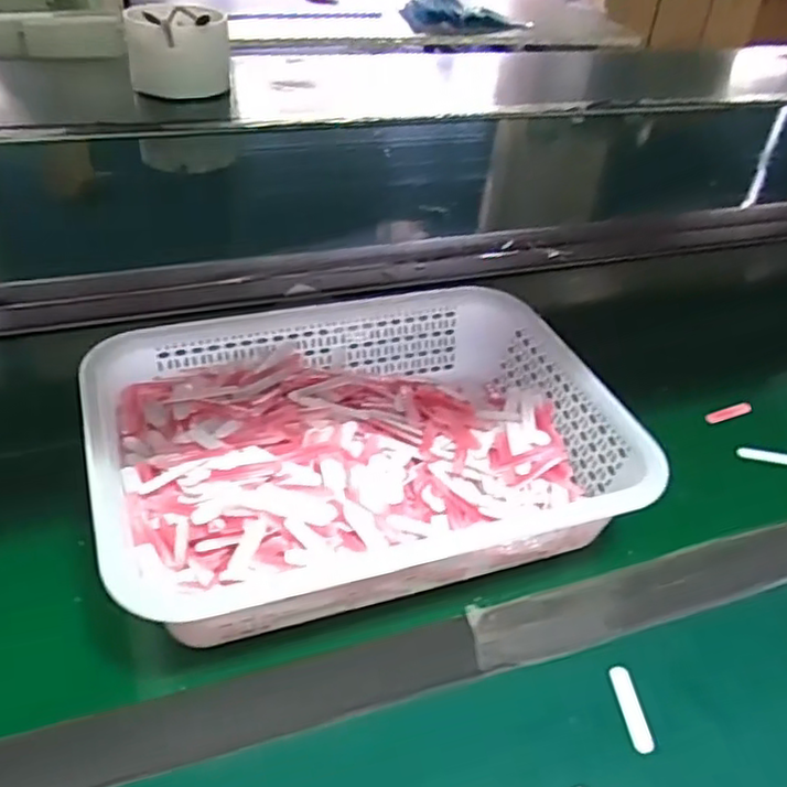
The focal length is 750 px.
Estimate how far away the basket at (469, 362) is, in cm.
54.8
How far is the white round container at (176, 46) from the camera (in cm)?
122.4
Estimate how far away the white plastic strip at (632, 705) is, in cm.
44.5
